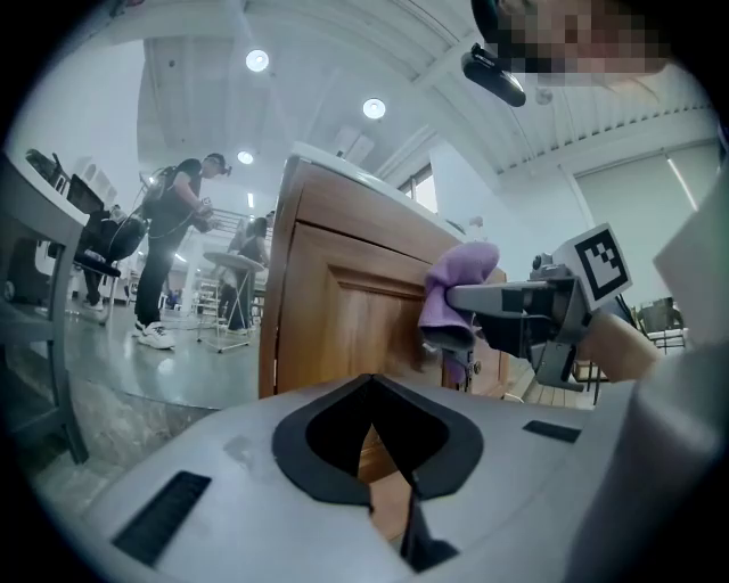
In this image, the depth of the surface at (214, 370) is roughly 59 centimetres.
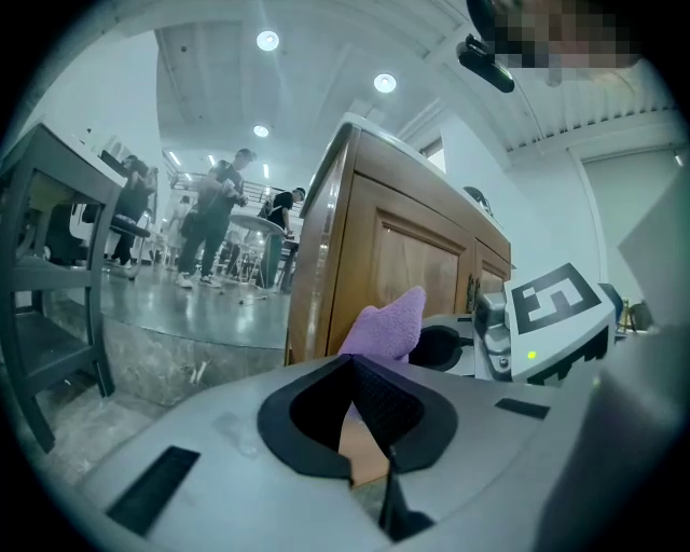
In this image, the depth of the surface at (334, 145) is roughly 20 centimetres.
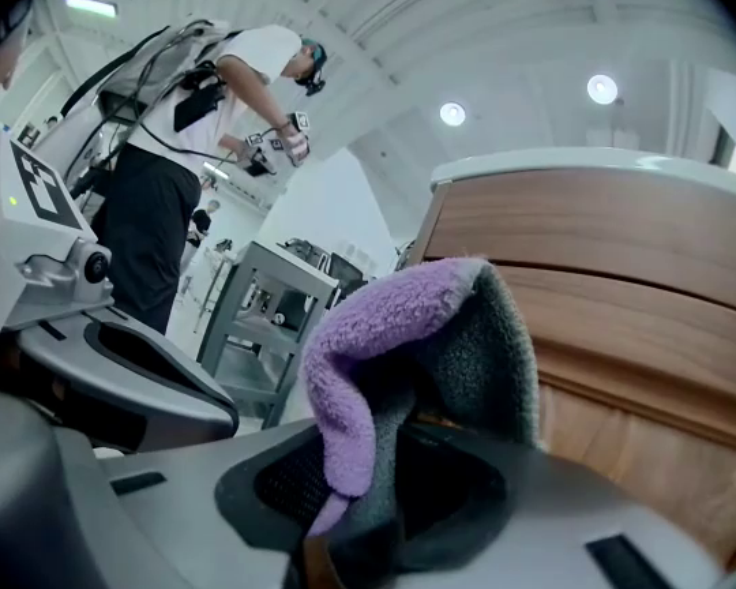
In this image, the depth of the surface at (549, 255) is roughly 8 centimetres.
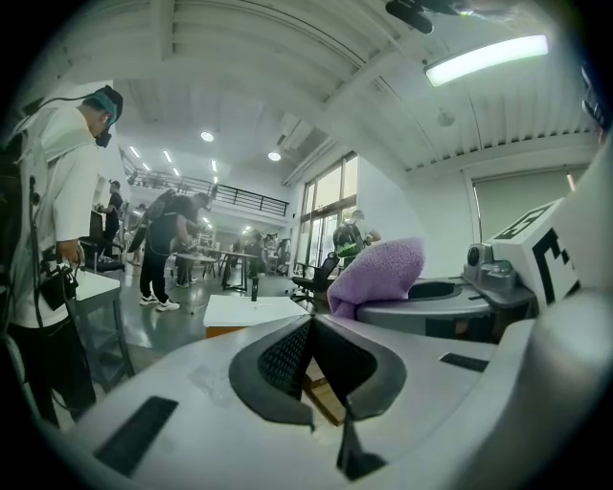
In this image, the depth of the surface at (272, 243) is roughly 586 centimetres.
